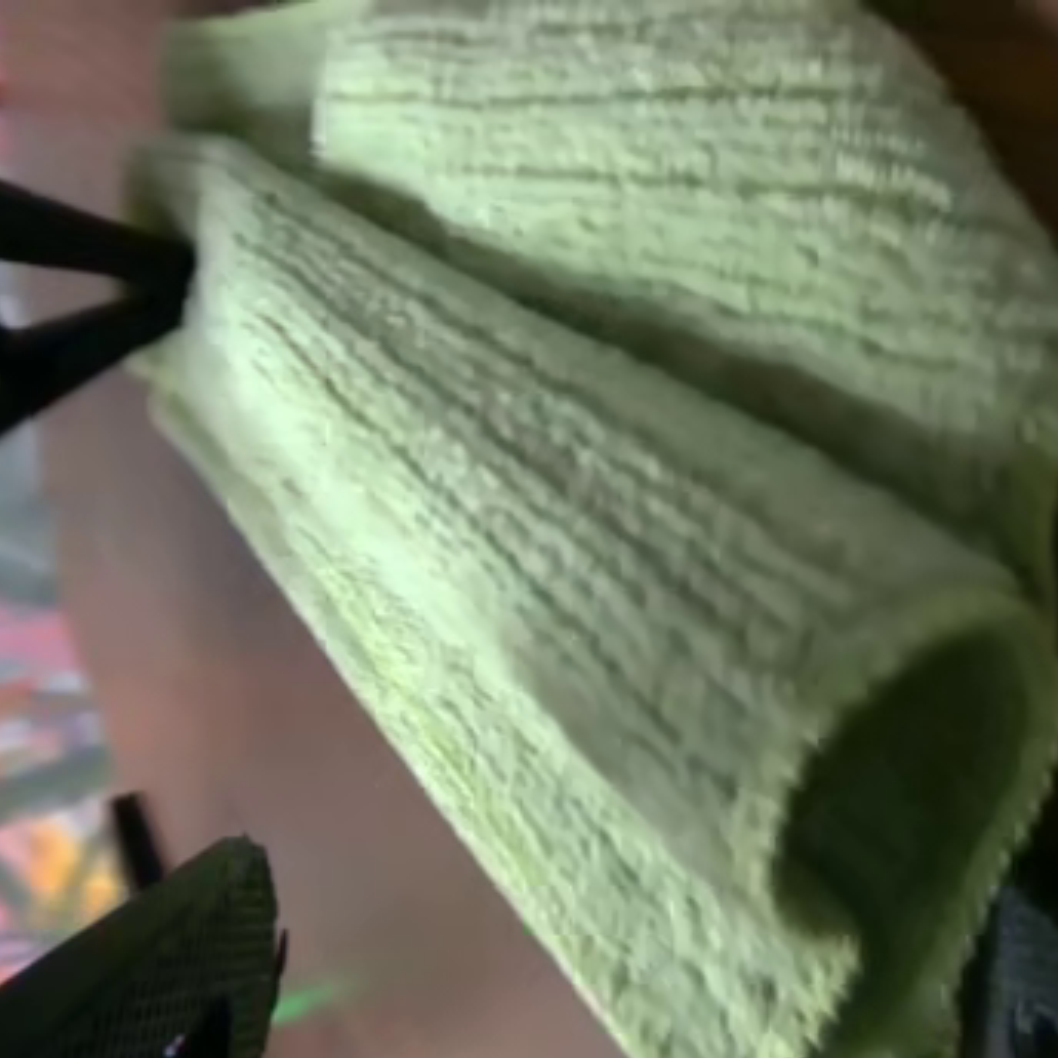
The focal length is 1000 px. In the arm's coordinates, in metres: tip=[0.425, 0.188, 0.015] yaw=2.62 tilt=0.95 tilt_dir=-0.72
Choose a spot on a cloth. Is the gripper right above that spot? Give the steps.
Cloth: at (616, 373)
Where the gripper would land: (678, 885)
Error right in the image ≈ -0.015 m
Error up in the image ≈ 0.049 m
Image right, in the arm's axes = (cos(yaw), sin(yaw)) = (cos(2.62), sin(2.62)) = (-0.867, 0.498)
Image up, in the arm's axes = (-sin(yaw), cos(yaw)) = (-0.498, -0.867)
Move = error right × image right + error up × image up = -0.015 × (-0.867, 0.498) + 0.049 × (-0.498, -0.867) = (-0.011, -0.050) m
Goal = tip + move = (0.425, 0.188) + (-0.011, -0.050) = (0.414, 0.138) m
Distance to move = √((-0.011)² + (-0.050)²) = 0.051 m
Lined up (within 0.02 m)? 0.051 ≥ 0.02, so no
